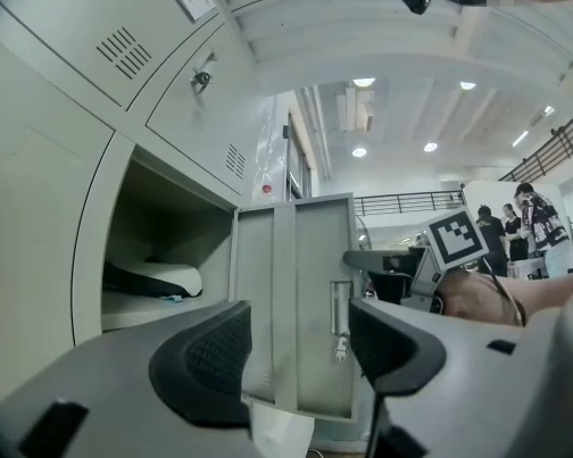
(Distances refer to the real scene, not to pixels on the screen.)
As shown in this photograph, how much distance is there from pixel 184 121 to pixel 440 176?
7929 millimetres

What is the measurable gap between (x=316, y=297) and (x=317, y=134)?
535.4 centimetres

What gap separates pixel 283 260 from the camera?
31.7cm

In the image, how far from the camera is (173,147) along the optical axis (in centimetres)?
21.7

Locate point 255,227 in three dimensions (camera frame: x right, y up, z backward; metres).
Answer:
(-0.067, 0.002, -0.364)

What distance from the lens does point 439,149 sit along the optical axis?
4.28m

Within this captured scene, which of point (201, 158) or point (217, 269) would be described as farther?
point (217, 269)

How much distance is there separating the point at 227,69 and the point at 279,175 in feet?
1.85

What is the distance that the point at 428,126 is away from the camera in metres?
3.71

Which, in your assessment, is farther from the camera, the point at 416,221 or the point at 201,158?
the point at 416,221

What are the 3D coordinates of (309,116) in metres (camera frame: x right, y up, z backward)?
(0.579, 3.012, -4.038)

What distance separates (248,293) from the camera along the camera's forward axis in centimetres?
33.7

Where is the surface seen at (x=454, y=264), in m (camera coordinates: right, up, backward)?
(0.175, -0.040, -0.132)

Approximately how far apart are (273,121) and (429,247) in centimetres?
217.6

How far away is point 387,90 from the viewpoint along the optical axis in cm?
313.4

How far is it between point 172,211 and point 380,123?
566.2cm

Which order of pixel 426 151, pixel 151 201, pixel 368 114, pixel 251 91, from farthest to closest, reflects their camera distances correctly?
pixel 426 151 → pixel 368 114 → pixel 251 91 → pixel 151 201

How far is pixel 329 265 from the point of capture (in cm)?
29.3

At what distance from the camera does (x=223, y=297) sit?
38.2 cm

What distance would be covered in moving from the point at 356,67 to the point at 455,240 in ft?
4.88

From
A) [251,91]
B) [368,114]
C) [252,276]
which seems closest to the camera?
[252,276]

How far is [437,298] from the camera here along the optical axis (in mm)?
152

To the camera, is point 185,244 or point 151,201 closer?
point 151,201
